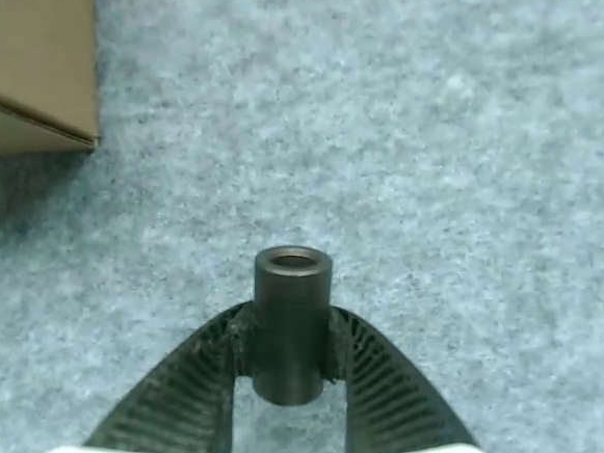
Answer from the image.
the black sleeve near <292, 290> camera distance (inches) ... 4.2
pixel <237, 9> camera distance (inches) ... 6.1
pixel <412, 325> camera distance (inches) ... 5.6
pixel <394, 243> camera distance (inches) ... 5.7
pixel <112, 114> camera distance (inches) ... 6.2
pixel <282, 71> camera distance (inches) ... 6.0
